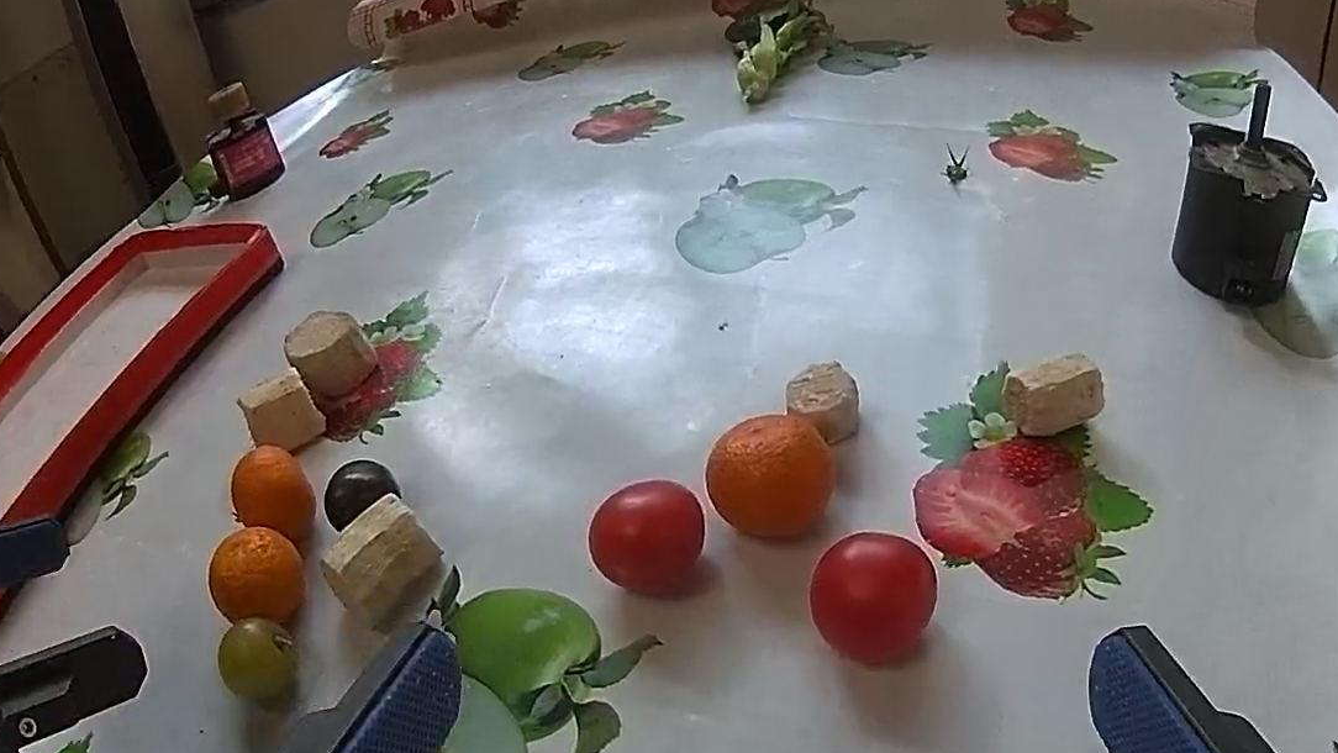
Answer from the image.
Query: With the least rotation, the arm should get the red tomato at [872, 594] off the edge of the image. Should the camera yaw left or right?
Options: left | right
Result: left
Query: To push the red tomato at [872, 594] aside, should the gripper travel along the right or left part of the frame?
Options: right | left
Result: right
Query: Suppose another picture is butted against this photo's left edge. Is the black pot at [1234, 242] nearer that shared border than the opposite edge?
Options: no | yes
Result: no
